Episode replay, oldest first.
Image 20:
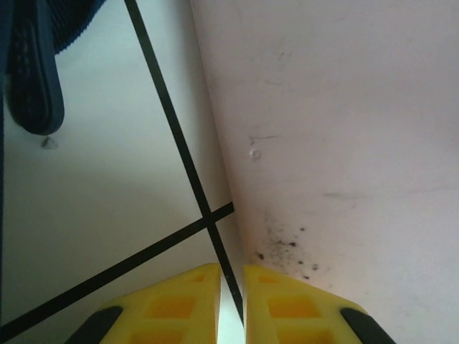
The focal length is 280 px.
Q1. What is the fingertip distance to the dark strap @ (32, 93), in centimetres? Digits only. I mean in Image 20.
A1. 7.9

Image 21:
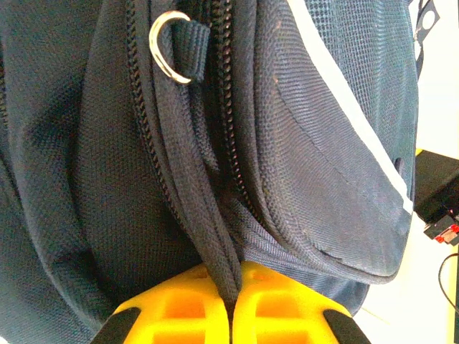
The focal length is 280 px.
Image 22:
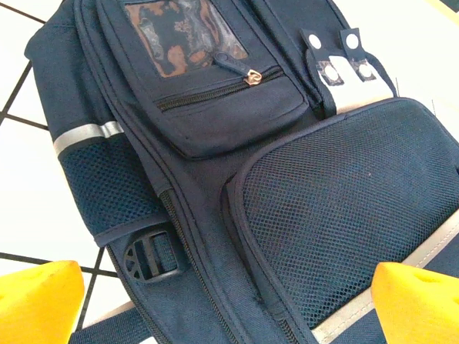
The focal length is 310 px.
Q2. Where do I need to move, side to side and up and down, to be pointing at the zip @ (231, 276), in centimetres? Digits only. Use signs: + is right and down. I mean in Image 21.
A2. (-0.1, -1.6)

